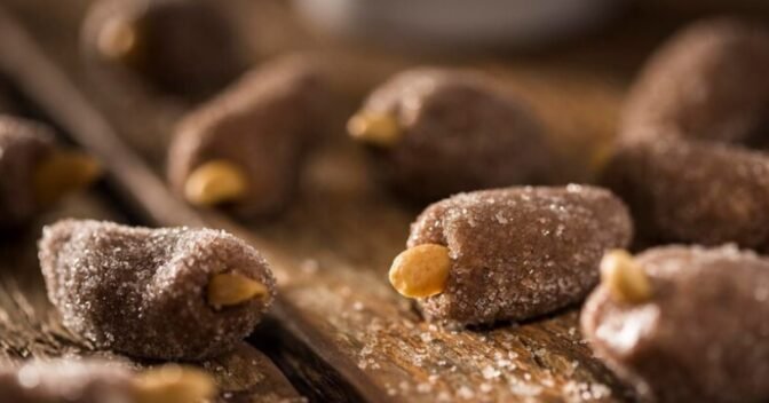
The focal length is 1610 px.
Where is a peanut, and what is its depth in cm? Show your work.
Location: (215, 183)
Edge pixels: (184, 190), (245, 176)
Apparent span = √((245 - 184)² + (190 - 176)²) = 63 px
Physical span ≈ 1.0 cm
Distance = focal length · physical span / apparent span = 1610 · 1.0 / 63 = 25.6 cm
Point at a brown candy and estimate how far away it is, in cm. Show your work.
Location: (156, 286)
Edge pixels: (44, 270), (270, 302)
Apparent span = √((270 - 44)² + (302 - 270)²) = 228 px
Physical span ≈ 3.1 cm
Distance = focal length · physical span / apparent span = 1610 · 3.1 / 228 = 21.9 cm
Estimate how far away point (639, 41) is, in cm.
35.4
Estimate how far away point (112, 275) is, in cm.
22.2
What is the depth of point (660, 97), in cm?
28.6
